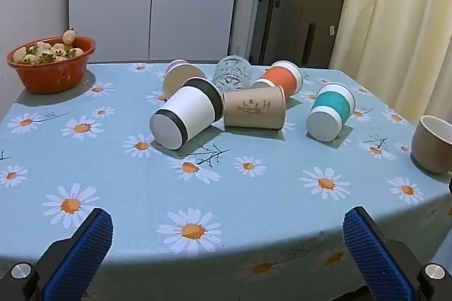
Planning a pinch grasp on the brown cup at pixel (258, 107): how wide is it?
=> Best guess: 5.8 cm.
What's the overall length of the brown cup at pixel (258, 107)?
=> Around 8.8 cm long.
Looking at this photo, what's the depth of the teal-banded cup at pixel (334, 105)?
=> The teal-banded cup at pixel (334, 105) sits about 43.1 cm away.
